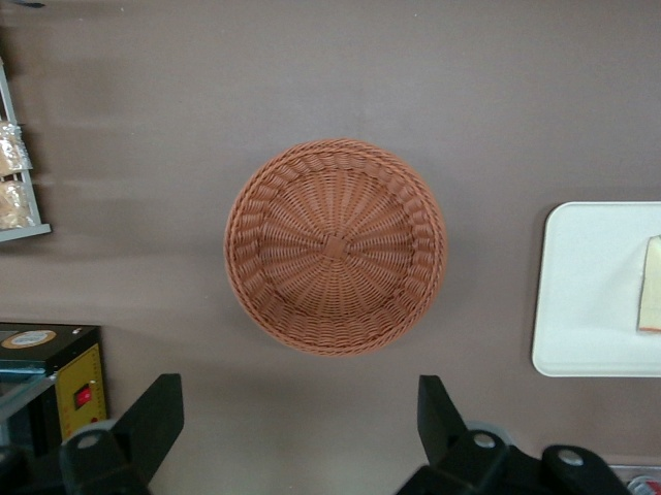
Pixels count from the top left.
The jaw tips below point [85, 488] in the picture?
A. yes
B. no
B
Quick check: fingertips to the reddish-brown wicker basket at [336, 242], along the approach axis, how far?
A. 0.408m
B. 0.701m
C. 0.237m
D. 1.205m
A
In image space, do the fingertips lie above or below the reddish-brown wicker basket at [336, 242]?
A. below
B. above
A
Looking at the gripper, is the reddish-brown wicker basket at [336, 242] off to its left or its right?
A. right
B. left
A
